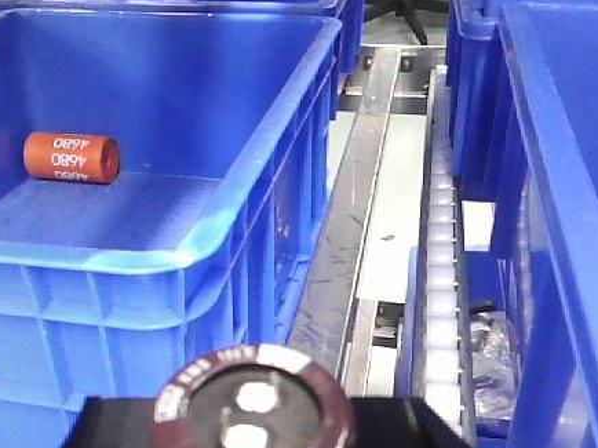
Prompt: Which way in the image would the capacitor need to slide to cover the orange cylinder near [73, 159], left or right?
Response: left

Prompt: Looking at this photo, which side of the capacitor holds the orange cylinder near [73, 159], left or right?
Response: left

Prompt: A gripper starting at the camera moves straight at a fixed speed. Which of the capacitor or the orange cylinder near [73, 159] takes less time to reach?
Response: the capacitor

